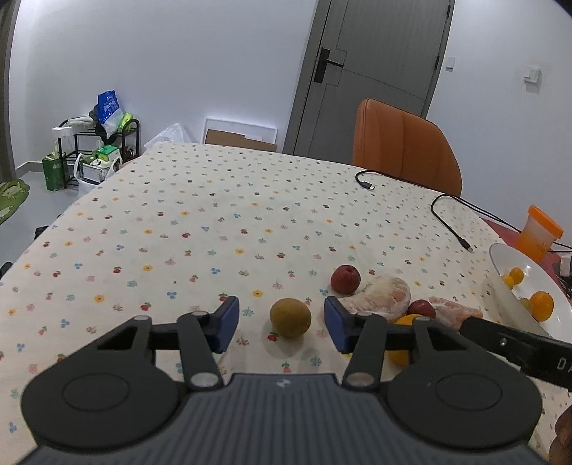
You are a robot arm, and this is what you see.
Q: Estimate how far the red fruit at [346, 278] lies from the round yellow-green fruit at [290, 317] in the physical scene. In m, please.
A: about 0.067 m
Q: Let me know whether the round yellow-green fruit at [290, 317] exceeds 0.014 m in width. Reply YES or NO.
A: YES
Q: Estimate how far from the lens the red fruit at [346, 278] is. In m, please.
A: about 0.208 m
Q: Estimate the camera's range to the round yellow-green fruit at [290, 317]. In m, please.
A: about 0.162 m
